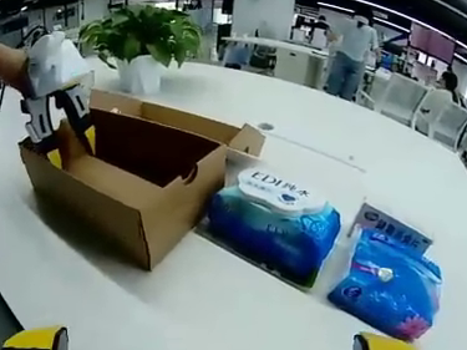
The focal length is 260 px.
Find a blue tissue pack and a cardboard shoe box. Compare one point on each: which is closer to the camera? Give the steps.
Blue tissue pack: at (272, 221), depth ≈ 27.3 cm
Cardboard shoe box: at (142, 191), depth ≈ 38.2 cm
Depths: 27.3 < 38.2
Closer: blue tissue pack
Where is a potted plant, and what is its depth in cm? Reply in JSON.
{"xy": [145, 37], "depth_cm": 62.3}
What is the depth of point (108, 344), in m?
0.212
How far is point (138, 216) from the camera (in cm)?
22.4
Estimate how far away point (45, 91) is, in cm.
24.2
